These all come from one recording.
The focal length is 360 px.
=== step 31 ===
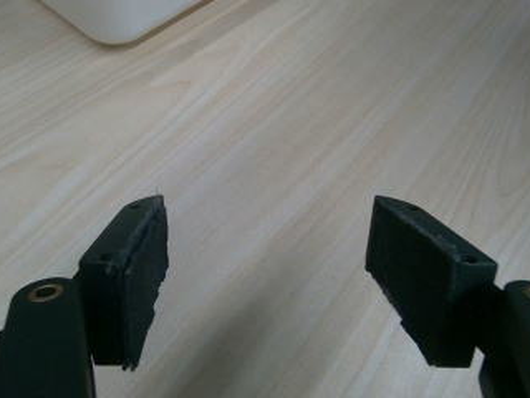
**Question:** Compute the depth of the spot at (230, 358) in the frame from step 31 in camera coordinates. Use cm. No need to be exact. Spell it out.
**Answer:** fourteen centimetres

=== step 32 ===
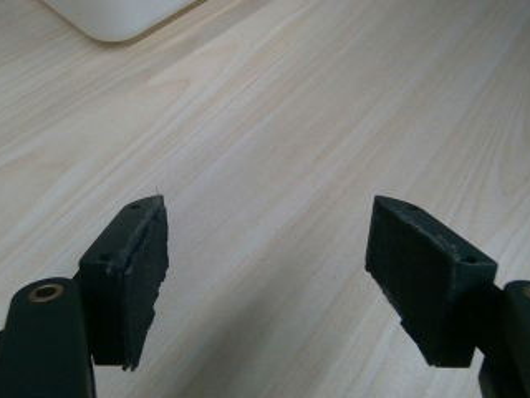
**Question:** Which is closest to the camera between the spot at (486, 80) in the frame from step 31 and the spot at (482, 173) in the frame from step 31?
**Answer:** the spot at (482, 173) in the frame from step 31

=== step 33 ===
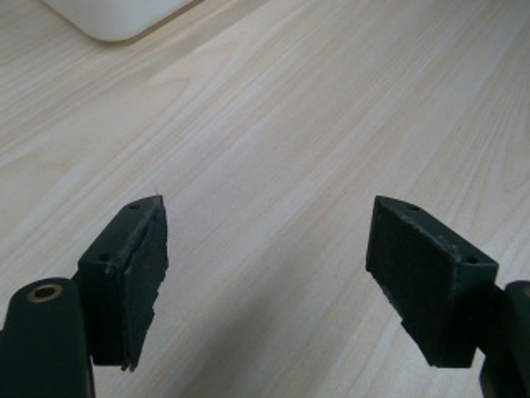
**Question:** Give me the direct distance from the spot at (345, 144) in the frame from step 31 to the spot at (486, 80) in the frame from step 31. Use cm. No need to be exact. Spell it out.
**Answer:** eleven centimetres

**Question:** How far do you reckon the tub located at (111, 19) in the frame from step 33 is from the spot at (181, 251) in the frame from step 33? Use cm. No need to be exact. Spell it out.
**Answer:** fourteen centimetres

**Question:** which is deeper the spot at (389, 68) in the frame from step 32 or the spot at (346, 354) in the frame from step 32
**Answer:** the spot at (389, 68) in the frame from step 32

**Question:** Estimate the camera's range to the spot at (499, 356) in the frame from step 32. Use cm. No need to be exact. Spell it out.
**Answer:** seven centimetres

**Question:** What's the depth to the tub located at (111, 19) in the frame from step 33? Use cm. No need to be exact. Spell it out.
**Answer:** nineteen centimetres

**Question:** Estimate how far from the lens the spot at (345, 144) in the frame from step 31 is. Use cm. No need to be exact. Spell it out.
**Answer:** twenty centimetres

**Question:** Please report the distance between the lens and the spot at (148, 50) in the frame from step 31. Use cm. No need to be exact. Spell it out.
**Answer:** twenty-one centimetres

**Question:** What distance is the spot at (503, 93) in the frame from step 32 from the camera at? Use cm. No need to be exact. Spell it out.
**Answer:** twenty-three centimetres

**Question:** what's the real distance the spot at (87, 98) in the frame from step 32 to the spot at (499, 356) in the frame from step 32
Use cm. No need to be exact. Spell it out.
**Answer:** twenty centimetres

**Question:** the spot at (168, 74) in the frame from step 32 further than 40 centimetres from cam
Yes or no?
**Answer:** no

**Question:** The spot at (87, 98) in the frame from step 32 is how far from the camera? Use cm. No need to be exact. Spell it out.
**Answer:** nineteen centimetres

